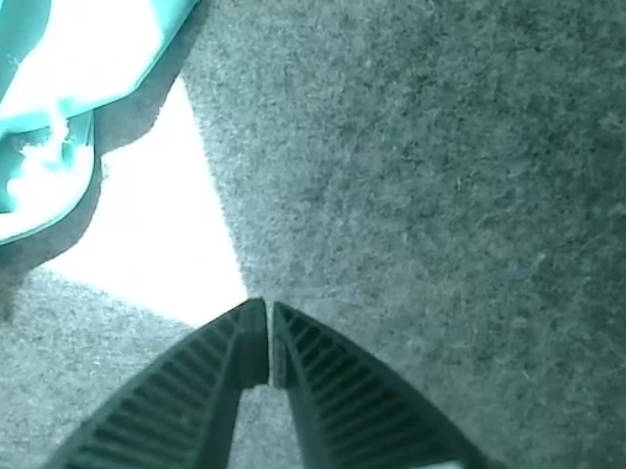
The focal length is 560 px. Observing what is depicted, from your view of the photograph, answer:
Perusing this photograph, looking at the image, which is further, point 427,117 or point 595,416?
point 595,416

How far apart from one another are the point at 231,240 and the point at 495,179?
0.352 ft

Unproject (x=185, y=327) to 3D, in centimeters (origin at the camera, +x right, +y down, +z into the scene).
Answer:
(-5.3, 3.9, 23.3)

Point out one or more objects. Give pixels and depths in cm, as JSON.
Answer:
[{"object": "teal shirt", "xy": [29, 87], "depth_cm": 18.3}]

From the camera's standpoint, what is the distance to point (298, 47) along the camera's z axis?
0.688 feet

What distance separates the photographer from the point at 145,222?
0.736ft

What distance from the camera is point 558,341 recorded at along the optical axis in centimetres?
23.3

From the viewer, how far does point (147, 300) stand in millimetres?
231

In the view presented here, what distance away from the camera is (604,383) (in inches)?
9.33

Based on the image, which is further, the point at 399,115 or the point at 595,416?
the point at 595,416

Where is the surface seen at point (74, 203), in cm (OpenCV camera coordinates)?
(-9.3, -1.2, 21.5)

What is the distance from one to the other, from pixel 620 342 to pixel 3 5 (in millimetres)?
257

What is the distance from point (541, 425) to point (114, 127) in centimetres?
21.5

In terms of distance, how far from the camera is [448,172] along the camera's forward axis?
220 mm

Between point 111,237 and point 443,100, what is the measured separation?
0.468 ft

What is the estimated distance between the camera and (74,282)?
22.9cm

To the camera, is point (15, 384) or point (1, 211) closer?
point (1, 211)

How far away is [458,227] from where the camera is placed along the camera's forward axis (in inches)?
8.82
